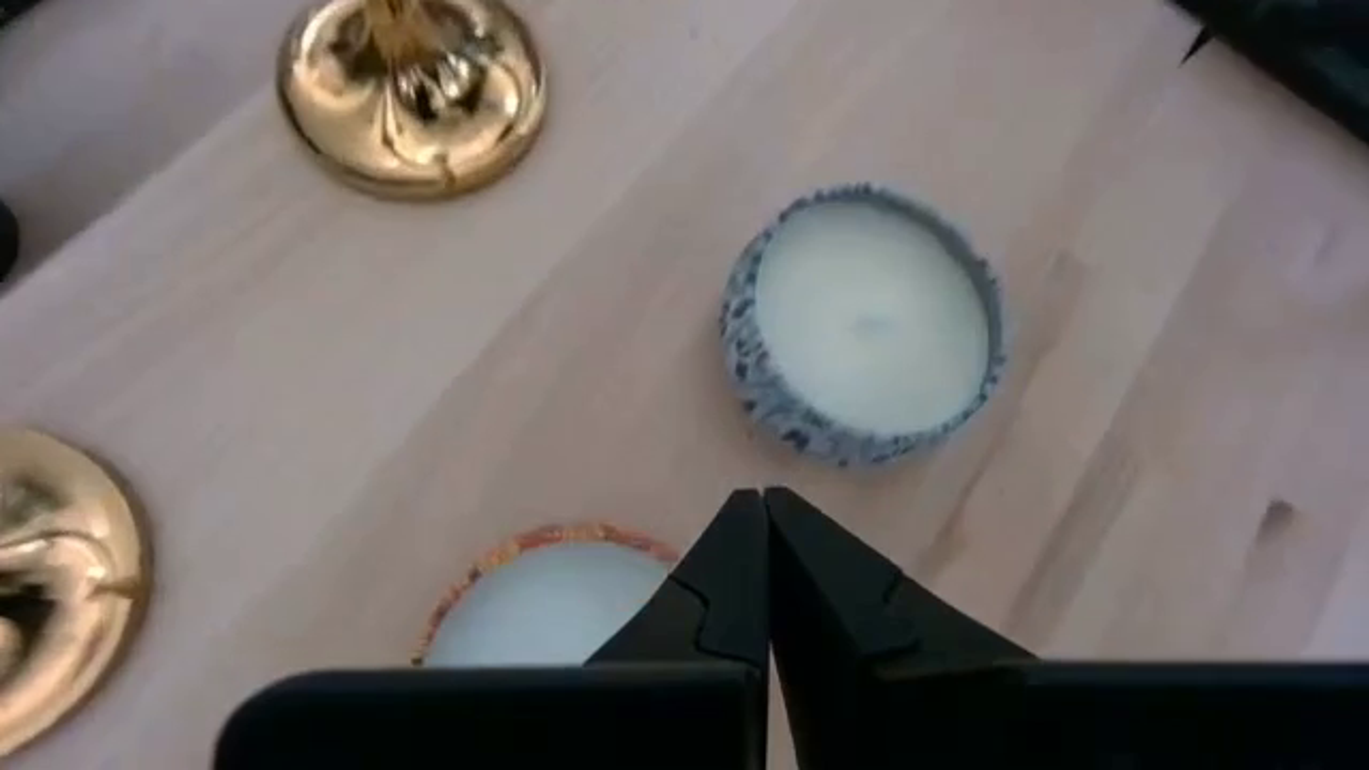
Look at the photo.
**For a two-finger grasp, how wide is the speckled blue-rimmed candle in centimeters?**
A gripper closing on the speckled blue-rimmed candle needs an opening of about 5.9 centimetres.

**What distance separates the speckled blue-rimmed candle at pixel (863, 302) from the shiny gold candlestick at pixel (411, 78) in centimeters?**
The Euclidean distance from the speckled blue-rimmed candle at pixel (863, 302) to the shiny gold candlestick at pixel (411, 78) measures 12.0 centimetres.

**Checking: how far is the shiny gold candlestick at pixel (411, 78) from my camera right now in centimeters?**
In this image, the depth of the shiny gold candlestick at pixel (411, 78) is roughly 16.6 centimetres.

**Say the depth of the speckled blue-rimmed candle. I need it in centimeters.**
Relative to the camera, the speckled blue-rimmed candle sits at a depth of 15.6 centimetres.

